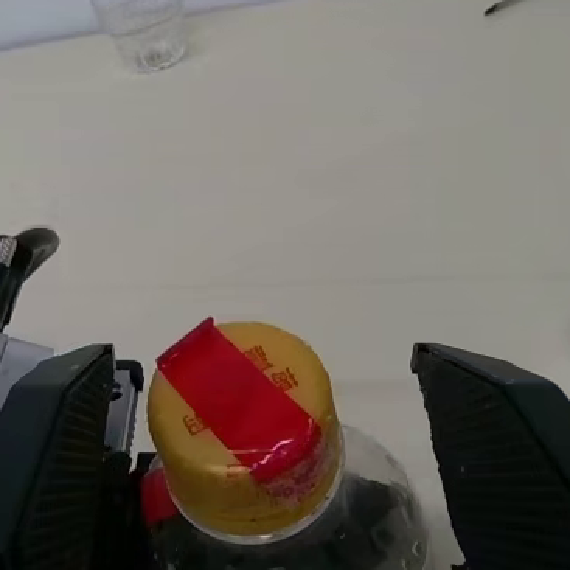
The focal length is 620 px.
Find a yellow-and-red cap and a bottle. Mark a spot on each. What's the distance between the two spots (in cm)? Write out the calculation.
Yellow-and-red cap: pixel (243, 421), depth ≈ 9.0 cm
Bottle: pixel (278, 528), depth ≈ 9.8 cm
Difference in the image plane ≈ 2.0 cm
Depth difference = 9.8 - 9.0 = 0.8 cm
Straight-line distance = sqrt(difference in the image plane^2 + depth difference^2) = sqrt(2.0^2 + 0.8^2) = 2.2 cm
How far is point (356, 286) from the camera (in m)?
0.327
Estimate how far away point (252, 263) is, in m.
0.359
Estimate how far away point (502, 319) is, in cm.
28.9
